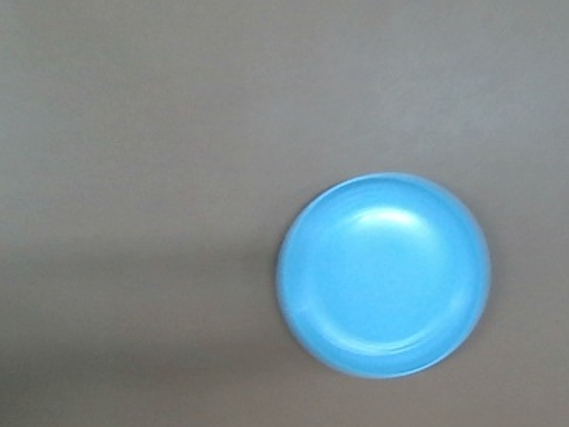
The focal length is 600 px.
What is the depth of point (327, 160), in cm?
57.5
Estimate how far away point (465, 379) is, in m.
0.621
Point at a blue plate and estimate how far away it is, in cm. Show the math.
Pixel: (383, 275)
Endpoints: (275, 275), (490, 275)
Apparent size = 490 − 275 = 215 px
Physical size ≈ 20.5 cm
Distance = focal length × physical size / apparent size = 600 × 20.5 / 215 = 57.2 cm
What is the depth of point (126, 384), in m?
0.609
